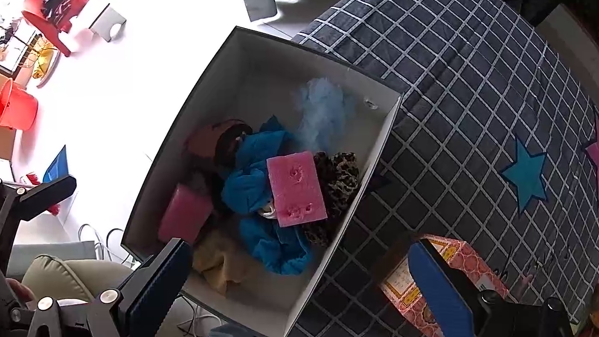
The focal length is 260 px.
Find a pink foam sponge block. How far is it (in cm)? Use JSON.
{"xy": [298, 197], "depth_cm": 25.0}
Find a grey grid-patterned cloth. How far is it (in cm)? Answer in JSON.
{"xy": [483, 85], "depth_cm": 33.8}
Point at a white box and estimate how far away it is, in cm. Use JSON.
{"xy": [255, 74], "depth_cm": 35.2}
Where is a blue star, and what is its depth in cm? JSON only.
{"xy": [523, 172], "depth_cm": 31.2}
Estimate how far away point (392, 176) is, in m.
0.328
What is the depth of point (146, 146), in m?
0.951
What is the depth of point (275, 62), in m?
0.310
